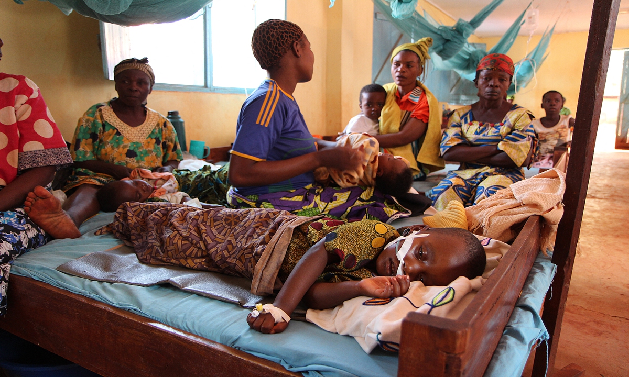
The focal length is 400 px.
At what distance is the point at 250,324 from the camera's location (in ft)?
3.49

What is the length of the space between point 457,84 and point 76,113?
24.4 feet

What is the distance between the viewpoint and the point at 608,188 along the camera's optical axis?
588 centimetres

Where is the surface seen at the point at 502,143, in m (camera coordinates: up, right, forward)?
(0.28, 1.17, 2.49)

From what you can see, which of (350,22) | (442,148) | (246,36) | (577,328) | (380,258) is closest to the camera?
(380,258)

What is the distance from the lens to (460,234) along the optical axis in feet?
3.84

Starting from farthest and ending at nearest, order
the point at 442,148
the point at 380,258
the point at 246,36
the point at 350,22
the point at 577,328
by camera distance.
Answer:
the point at 350,22 → the point at 246,36 → the point at 442,148 → the point at 577,328 → the point at 380,258

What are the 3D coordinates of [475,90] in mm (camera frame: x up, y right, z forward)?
(2016, 3307, 8195)

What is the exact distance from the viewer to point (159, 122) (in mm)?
2684

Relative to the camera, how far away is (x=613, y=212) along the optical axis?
15.2 feet

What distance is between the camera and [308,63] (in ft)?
6.22

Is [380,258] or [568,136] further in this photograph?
[568,136]

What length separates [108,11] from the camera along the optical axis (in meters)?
1.99

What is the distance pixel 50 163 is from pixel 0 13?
1201 millimetres

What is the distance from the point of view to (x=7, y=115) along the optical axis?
1.68 m

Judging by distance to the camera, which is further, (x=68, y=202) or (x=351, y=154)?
(x=68, y=202)

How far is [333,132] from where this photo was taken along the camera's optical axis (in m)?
5.50

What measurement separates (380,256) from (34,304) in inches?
49.1

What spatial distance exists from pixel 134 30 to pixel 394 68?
2001 millimetres

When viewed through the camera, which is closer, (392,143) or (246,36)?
(392,143)

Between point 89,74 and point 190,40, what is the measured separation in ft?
3.72

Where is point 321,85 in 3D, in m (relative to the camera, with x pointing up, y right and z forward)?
(1.38, 0.09, 5.31)

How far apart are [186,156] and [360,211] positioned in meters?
1.92
